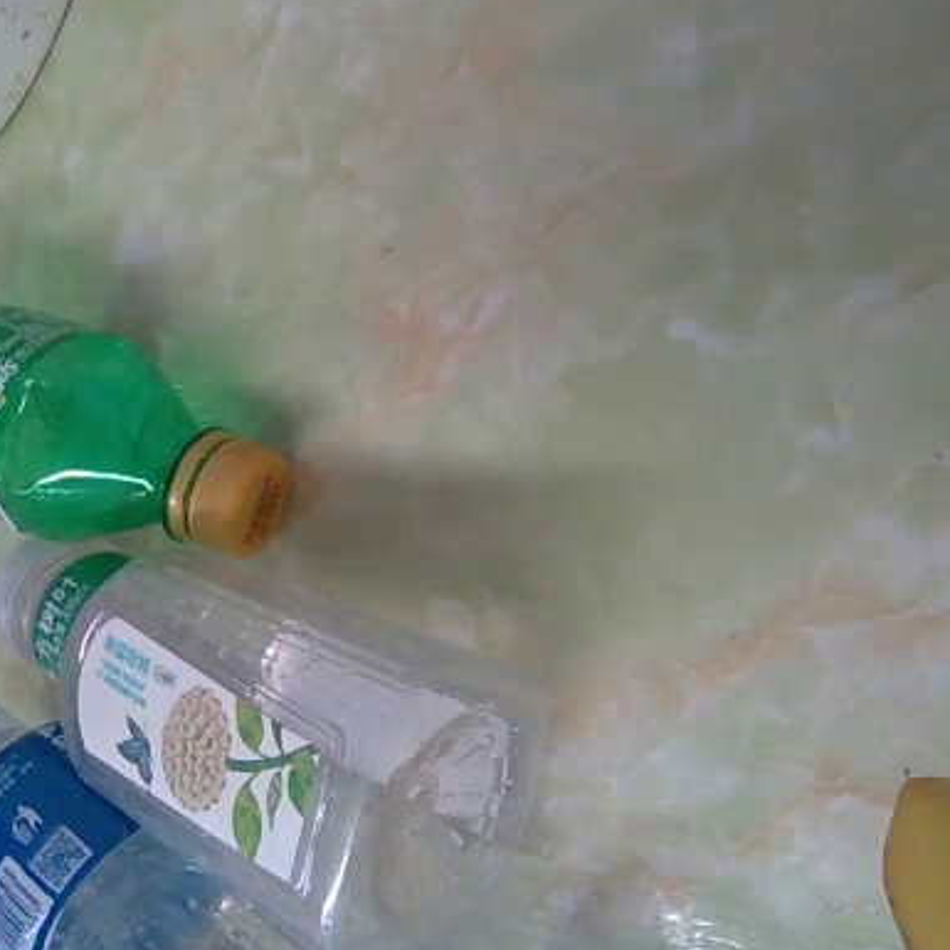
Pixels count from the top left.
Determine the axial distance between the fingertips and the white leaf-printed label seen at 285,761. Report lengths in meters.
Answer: Estimated 0.069 m.
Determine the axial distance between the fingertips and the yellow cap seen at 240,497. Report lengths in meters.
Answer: Estimated 0.146 m.
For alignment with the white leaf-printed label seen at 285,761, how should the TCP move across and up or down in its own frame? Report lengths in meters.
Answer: It's 0.021 m left and 0.052 m down in the gripper's frame.
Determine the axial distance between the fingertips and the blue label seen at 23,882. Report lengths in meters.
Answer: Estimated 0.093 m.
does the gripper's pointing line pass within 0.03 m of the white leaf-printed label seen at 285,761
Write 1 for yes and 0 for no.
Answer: 0
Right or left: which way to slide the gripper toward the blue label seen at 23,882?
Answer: Left!
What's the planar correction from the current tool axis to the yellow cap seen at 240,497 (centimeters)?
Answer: Aligning the claw with the yellow cap seen at 240,497 in the gripper's frame takes 3.8 cm left and 3.6 cm down.
